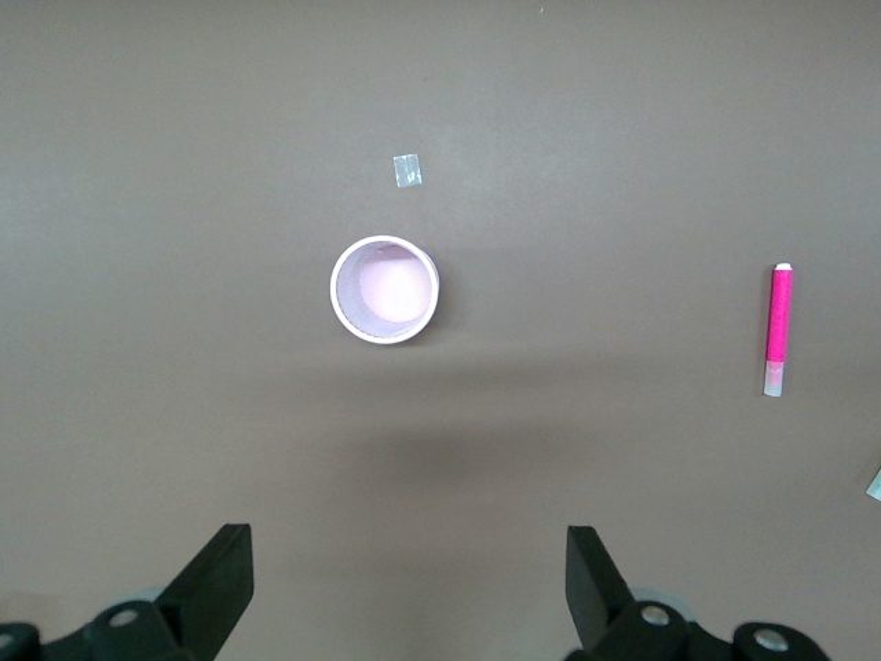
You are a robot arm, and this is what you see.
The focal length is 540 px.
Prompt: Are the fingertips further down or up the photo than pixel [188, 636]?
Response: Up.

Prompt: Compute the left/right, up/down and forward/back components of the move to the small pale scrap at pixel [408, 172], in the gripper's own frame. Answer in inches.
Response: left: 1.0; up: 7.4; forward: 14.3

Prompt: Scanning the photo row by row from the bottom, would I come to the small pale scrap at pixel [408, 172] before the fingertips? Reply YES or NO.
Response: NO.

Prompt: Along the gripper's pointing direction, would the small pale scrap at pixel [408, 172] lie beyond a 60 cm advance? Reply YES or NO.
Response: NO.

